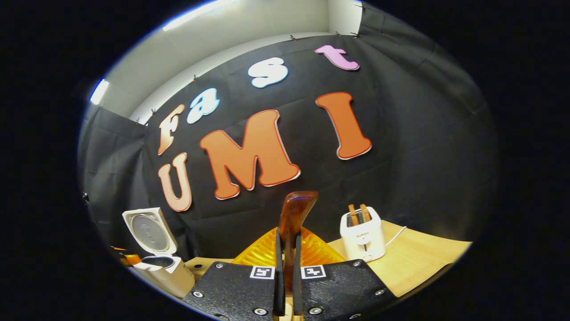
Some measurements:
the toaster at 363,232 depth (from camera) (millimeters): 302
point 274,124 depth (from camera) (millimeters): 541
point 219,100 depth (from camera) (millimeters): 612
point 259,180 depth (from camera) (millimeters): 534
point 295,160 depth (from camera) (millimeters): 529
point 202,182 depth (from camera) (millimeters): 551
